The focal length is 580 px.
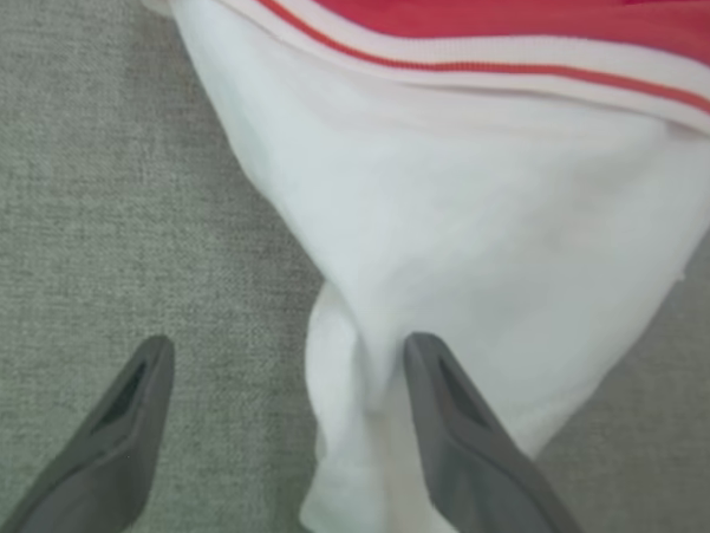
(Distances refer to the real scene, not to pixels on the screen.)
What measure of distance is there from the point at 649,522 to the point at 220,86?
131 mm

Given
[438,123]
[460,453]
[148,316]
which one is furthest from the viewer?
[438,123]

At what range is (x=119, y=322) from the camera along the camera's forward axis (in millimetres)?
105

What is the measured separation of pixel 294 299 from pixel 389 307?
0.02 m

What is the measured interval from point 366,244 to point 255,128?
0.03 metres

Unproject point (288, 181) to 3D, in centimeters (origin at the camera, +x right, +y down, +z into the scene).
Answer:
(-1.3, -1.7, 11.3)

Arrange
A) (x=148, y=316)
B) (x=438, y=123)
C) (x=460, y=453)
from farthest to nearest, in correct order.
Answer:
(x=438, y=123) > (x=148, y=316) > (x=460, y=453)

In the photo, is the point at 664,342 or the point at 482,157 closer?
the point at 482,157

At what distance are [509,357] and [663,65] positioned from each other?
0.08m

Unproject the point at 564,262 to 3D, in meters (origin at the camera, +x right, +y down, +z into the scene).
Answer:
(0.045, 0.000, 0.131)

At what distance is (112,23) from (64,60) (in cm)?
1.8

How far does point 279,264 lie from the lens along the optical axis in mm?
122

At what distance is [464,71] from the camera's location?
0.464ft

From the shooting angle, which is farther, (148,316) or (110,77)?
(110,77)

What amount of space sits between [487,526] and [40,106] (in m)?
0.12

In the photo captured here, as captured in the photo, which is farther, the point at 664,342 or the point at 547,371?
the point at 664,342

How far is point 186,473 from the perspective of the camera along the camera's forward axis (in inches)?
4.01

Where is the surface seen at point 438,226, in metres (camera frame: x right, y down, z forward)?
(0.017, -0.008, 0.119)

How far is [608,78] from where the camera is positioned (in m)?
0.14

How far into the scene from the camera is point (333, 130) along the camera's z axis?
4.60 inches

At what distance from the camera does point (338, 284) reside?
0.11 meters

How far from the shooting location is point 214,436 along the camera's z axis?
0.348 feet

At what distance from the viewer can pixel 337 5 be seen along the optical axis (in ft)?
0.46
